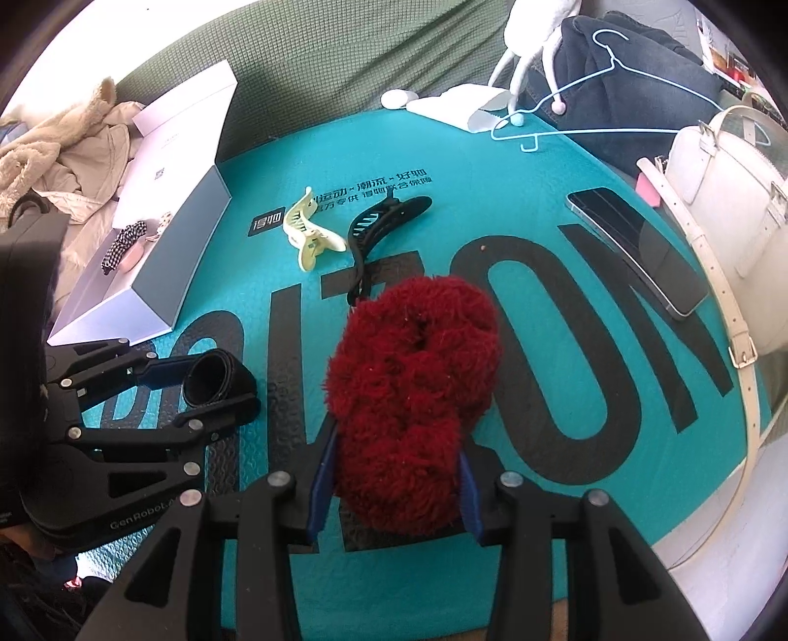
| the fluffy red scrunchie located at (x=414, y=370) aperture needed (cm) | 6 |
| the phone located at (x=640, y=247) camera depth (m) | 0.17 |
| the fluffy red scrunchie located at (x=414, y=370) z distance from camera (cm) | 11 |
